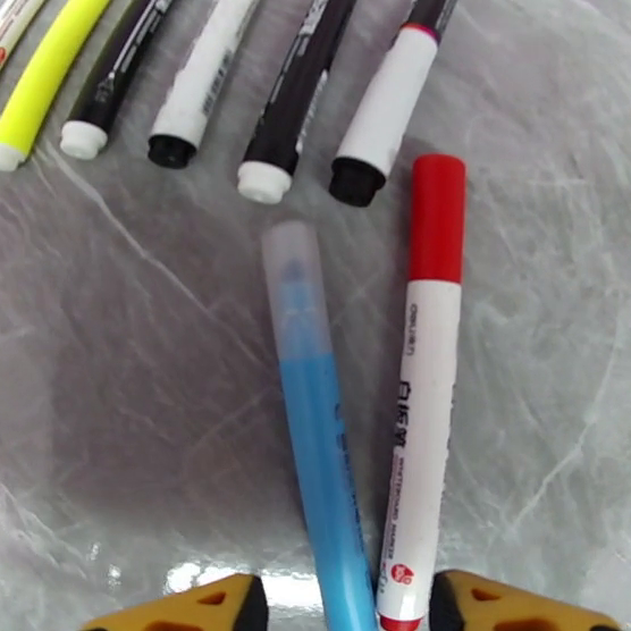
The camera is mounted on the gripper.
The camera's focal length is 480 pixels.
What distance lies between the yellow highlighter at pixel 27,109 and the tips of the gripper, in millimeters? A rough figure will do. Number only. 163
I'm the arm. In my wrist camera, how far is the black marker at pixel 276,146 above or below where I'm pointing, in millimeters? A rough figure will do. up by 80
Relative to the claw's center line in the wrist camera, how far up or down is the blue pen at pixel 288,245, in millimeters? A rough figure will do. up by 54
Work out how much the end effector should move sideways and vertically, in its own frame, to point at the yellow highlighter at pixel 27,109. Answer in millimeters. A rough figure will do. left by 103, up by 105
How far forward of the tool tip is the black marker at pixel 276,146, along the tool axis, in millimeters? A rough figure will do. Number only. 74
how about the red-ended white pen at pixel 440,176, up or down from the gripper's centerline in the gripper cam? up
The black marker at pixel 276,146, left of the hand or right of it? left
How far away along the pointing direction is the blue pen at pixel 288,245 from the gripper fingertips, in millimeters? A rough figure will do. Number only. 67
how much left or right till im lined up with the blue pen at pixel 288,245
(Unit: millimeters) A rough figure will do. left by 19
